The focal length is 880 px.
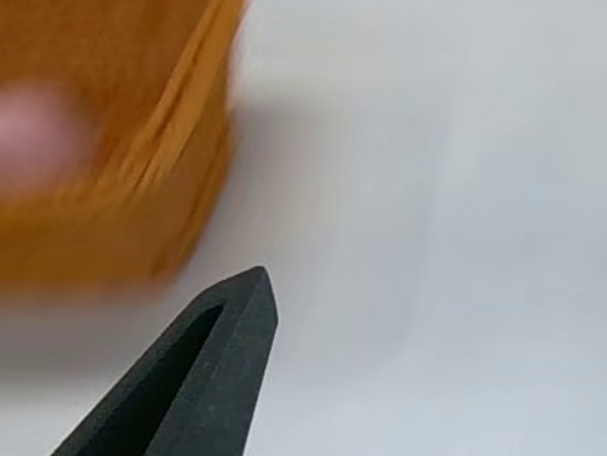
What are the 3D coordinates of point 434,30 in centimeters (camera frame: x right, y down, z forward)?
(7.8, -11.6, 52.9)

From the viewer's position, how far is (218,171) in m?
0.453

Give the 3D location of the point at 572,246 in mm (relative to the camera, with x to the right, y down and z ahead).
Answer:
(115, 7, 369)

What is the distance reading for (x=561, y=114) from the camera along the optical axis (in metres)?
0.442

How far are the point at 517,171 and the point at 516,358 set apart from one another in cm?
11.6

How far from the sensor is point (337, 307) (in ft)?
1.243

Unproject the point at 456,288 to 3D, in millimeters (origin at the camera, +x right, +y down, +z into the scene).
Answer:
(64, 25, 369)

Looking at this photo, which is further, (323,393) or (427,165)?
(427,165)

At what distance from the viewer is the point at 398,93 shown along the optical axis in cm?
48.9

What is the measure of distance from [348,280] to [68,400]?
121 mm

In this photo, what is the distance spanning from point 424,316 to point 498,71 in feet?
0.594

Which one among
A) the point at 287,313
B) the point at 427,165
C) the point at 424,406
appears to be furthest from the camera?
the point at 427,165

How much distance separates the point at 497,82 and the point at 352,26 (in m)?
0.114

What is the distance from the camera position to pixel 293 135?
48.3 centimetres

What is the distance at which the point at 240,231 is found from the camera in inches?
17.04

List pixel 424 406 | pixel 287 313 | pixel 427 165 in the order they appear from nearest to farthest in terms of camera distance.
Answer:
1. pixel 424 406
2. pixel 287 313
3. pixel 427 165

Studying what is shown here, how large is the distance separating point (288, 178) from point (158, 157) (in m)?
0.090

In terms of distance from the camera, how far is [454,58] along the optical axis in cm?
50.4

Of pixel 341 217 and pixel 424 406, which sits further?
pixel 341 217

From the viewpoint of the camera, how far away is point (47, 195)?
1.211 feet

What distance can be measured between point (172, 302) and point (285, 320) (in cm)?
5.5

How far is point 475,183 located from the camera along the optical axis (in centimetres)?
41.7

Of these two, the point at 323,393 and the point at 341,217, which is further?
the point at 341,217
